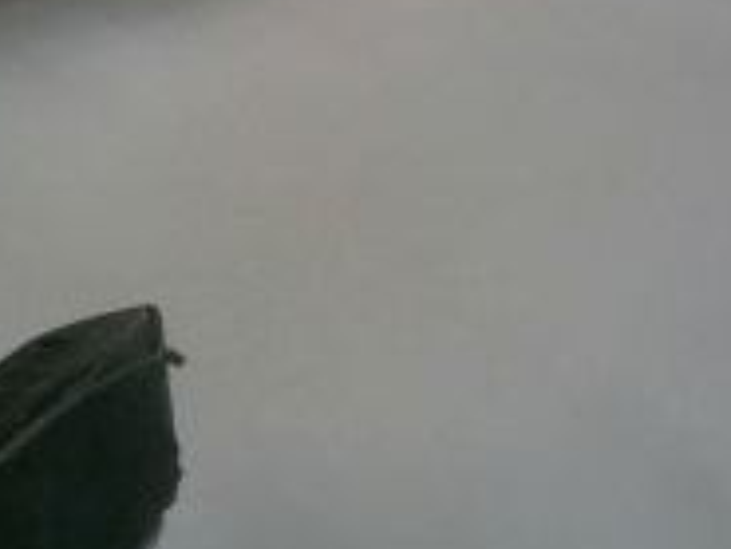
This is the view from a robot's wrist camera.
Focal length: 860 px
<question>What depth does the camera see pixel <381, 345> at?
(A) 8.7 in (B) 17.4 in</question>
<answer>A</answer>
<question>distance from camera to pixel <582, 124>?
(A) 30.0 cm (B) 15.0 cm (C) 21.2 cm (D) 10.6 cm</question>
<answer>A</answer>
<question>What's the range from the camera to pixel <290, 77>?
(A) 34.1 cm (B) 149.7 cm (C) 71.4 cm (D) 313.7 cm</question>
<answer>A</answer>
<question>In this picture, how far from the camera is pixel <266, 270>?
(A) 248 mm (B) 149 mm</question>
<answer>A</answer>
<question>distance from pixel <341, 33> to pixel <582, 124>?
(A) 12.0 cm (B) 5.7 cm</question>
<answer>A</answer>
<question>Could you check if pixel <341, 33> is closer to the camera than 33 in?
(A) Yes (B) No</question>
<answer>A</answer>
